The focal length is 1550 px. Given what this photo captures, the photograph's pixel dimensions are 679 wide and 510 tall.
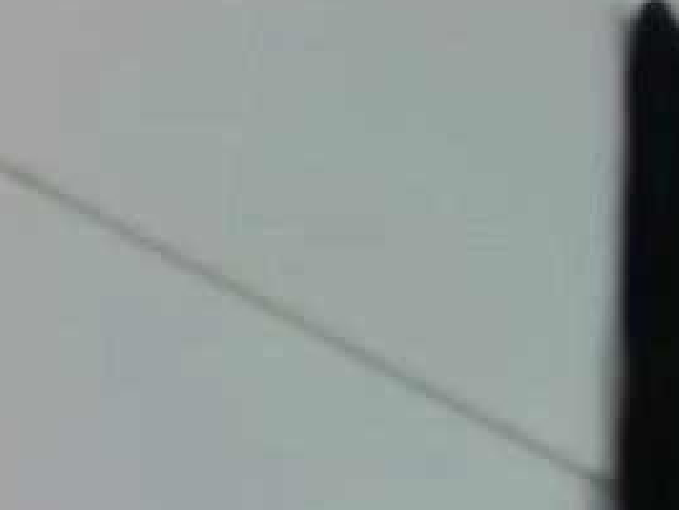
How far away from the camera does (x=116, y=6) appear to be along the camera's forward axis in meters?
0.44

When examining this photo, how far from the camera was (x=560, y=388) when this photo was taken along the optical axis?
1.399ft

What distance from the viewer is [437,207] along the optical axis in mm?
456

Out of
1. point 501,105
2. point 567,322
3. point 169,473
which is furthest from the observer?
point 501,105

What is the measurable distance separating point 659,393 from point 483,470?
0.09 metres

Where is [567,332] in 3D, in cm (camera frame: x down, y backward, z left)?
(2.2, -44.7, -6.5)

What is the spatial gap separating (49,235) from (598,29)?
31.3 centimetres

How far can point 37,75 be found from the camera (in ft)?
1.29

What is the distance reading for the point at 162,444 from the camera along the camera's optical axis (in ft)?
1.08

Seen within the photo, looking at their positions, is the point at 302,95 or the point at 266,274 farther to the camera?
the point at 302,95

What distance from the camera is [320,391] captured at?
0.37 metres

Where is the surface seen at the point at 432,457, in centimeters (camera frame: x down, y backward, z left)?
(4.9, -37.7, -2.3)

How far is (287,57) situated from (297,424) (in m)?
0.15

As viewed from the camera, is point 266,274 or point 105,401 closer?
point 105,401

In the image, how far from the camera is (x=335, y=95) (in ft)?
1.54

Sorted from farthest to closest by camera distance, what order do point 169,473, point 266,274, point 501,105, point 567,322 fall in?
point 501,105 > point 567,322 > point 266,274 > point 169,473

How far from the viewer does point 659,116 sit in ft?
1.88

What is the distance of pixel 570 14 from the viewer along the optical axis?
0.60m

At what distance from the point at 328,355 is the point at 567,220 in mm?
139

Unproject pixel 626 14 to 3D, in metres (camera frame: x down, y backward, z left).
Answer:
(-0.096, -0.635, -0.114)

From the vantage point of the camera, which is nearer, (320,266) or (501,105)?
(320,266)

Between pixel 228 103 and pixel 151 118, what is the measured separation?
32 mm

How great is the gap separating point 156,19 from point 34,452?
172 mm
